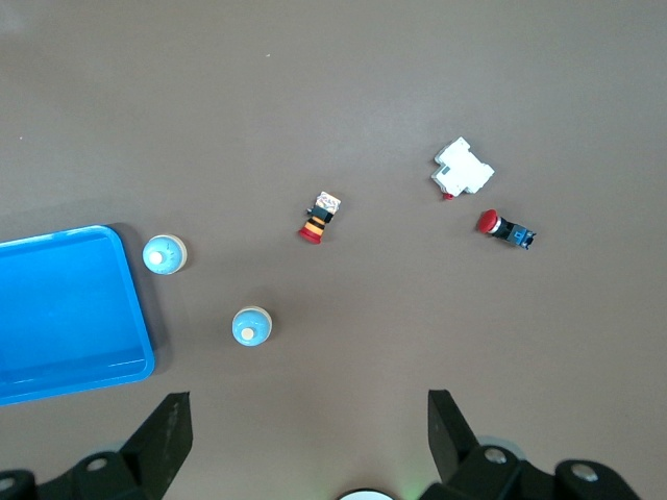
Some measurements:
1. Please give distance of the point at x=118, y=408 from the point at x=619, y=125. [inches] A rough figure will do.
37 inches
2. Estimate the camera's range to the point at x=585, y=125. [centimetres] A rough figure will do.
61 centimetres
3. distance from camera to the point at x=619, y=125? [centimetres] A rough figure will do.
61 centimetres
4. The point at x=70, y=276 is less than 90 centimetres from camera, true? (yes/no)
yes
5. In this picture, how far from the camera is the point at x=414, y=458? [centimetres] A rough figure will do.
72 centimetres
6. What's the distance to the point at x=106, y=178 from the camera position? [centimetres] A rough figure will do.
63 centimetres
